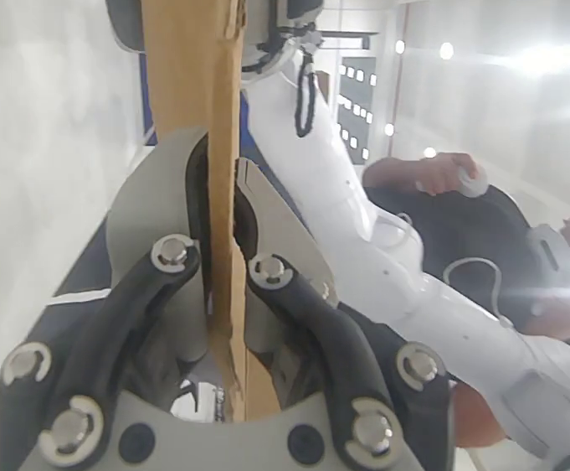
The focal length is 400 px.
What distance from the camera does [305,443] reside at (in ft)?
0.227

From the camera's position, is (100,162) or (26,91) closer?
(26,91)

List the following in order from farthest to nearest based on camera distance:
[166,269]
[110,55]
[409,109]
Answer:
1. [409,109]
2. [110,55]
3. [166,269]

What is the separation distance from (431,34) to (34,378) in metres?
7.573

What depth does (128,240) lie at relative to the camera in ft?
0.317

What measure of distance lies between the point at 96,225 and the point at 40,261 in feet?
0.401

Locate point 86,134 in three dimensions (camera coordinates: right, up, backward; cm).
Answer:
(-18.5, 9.2, -34.5)

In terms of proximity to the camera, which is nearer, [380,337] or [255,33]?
[380,337]

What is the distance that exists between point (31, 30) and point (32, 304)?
187mm

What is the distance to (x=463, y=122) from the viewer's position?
239.83 inches

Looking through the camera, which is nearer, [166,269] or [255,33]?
[166,269]

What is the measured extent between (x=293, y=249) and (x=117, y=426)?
54mm

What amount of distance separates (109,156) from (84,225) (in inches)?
3.97

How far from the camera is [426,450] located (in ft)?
0.238

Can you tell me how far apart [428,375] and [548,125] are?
19.546 feet

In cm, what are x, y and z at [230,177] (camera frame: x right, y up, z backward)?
(-1.4, 1.5, -10.4)

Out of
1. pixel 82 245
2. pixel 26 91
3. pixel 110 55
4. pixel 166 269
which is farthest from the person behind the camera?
pixel 110 55

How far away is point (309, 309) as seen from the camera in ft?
0.279

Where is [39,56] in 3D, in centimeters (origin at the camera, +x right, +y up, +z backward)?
(-17.1, 12.3, -24.4)

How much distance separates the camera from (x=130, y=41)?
0.760ft

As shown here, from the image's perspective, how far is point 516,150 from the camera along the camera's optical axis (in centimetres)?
538.8

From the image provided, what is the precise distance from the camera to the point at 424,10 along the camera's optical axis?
6491 millimetres

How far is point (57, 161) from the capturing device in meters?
0.286
